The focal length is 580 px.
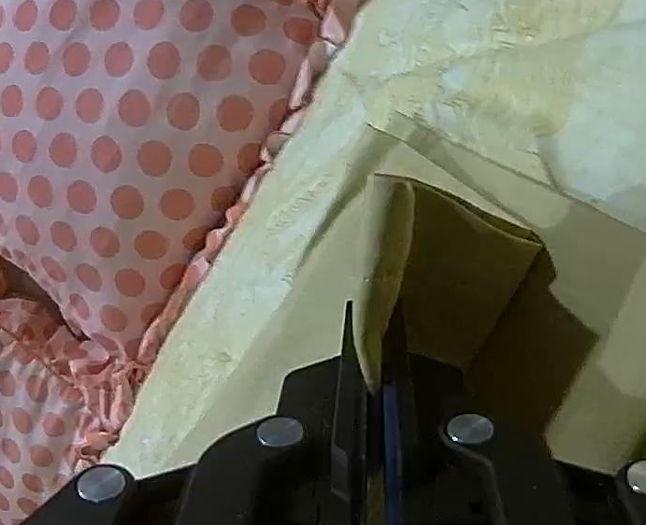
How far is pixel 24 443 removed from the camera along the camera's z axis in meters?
0.553

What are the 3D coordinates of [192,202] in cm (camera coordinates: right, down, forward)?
(-10.5, -4.6, 45.0)

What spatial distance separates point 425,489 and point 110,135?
16.32 inches

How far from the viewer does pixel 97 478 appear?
73mm

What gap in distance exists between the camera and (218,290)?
1.284 feet

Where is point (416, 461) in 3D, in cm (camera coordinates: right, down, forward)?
(1.3, 2.9, 7.8)

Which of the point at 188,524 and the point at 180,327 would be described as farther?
the point at 180,327

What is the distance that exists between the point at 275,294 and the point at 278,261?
2.5cm

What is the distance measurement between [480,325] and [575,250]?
0.088ft

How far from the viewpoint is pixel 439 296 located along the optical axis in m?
0.122

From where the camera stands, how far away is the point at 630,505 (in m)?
0.063

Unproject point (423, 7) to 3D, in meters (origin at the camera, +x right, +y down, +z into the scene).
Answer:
(0.051, -0.133, 0.276)

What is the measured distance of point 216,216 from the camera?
0.463m

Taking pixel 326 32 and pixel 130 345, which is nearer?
pixel 326 32

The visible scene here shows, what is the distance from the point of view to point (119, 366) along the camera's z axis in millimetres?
550

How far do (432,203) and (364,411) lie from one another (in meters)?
0.045

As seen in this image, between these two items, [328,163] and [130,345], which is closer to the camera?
[328,163]

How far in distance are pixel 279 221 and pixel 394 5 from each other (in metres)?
0.148

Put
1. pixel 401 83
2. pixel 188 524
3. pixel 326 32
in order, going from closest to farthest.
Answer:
1. pixel 188 524
2. pixel 401 83
3. pixel 326 32

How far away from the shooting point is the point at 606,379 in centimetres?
9.7

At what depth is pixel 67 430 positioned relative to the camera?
1.808 feet

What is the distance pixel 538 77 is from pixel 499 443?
122 millimetres

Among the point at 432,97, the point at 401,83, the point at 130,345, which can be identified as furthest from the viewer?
the point at 130,345
